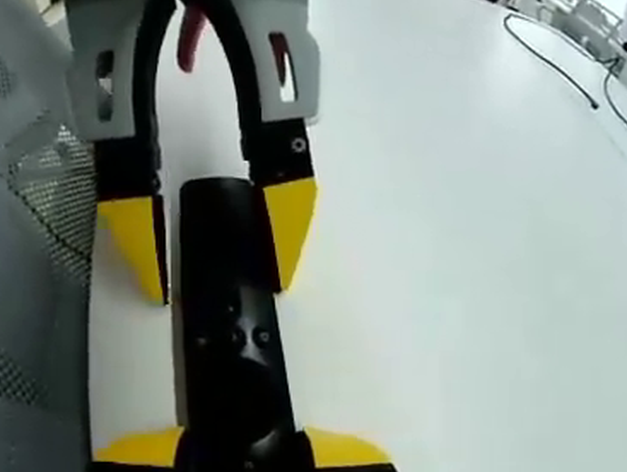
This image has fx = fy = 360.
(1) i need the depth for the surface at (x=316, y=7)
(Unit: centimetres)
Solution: 40.5 cm.
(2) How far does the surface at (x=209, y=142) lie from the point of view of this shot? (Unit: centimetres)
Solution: 21.2 cm.
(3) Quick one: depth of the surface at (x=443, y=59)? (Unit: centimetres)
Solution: 35.0 cm.
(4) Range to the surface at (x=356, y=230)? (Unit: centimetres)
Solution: 18.4 cm.
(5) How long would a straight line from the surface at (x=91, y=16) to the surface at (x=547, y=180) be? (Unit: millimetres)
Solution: 308 mm.
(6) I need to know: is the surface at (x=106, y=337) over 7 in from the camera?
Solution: No.
